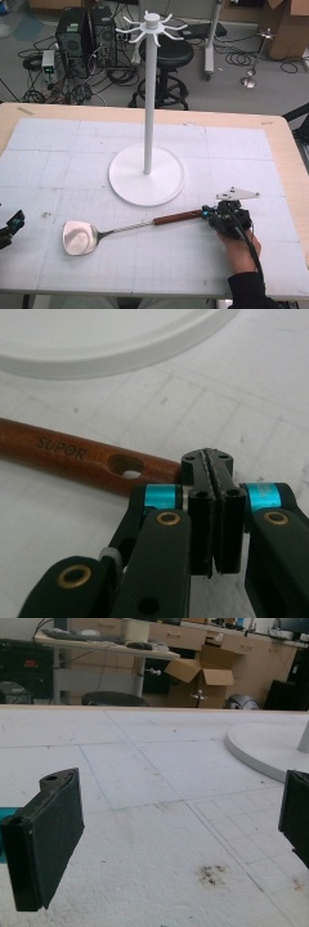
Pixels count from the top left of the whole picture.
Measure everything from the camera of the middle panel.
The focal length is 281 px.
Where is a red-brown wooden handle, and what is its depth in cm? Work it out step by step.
Location: (31, 447)
Edge pixels: (38, 469), (48, 430)
Size in pixels = sqrt((48 - 38)^2 + (469 - 430)^2) = 40 px
True size ≈ 1.6 cm
Depth = focal length * true size / size in pixels = 281 * 1.6 / 40 = 11.2 cm
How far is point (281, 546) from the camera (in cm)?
5.9
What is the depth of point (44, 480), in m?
0.12
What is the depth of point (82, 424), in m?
0.14
